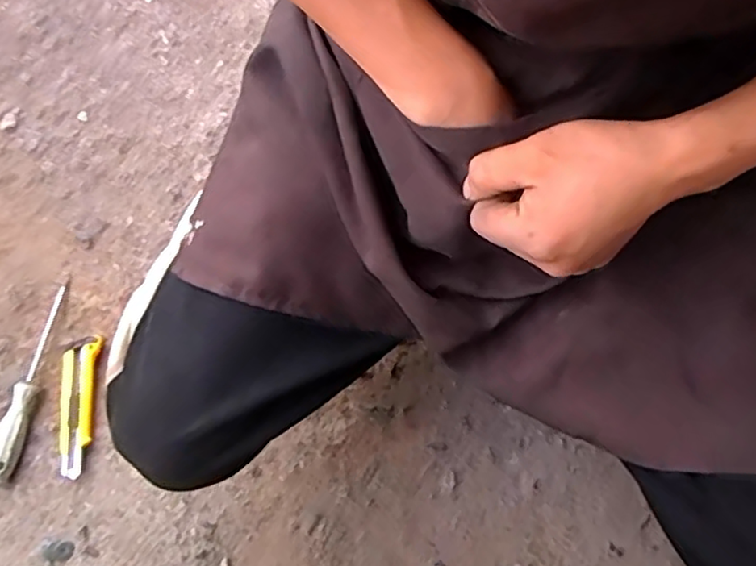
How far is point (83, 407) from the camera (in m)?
0.69
